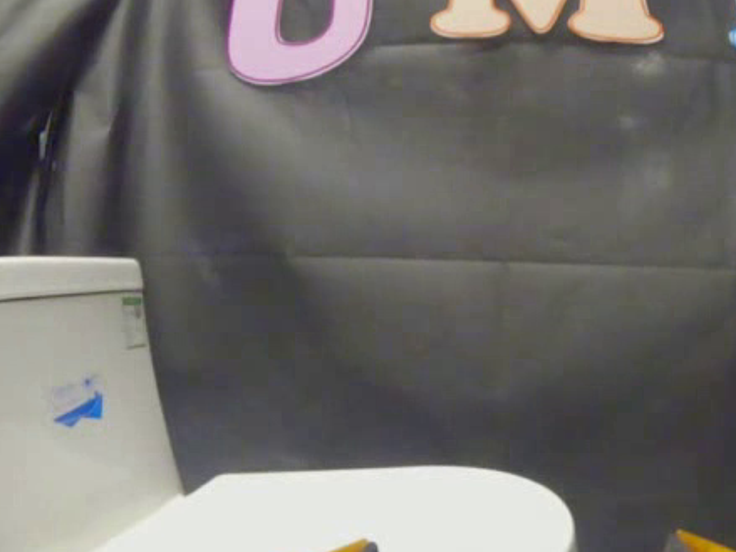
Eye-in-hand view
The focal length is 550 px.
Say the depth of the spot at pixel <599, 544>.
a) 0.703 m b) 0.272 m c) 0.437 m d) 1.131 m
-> a) 0.703 m
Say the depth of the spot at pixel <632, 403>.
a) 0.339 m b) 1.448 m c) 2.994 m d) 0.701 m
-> d) 0.701 m
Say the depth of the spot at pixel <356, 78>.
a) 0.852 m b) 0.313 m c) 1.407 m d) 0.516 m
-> a) 0.852 m
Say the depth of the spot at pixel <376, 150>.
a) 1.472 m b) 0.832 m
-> b) 0.832 m
